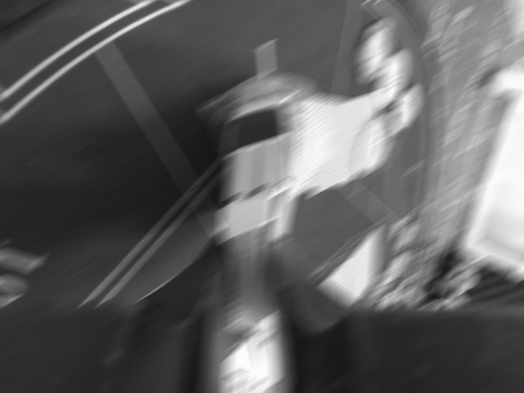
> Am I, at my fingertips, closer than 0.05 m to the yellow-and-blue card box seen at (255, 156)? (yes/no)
yes
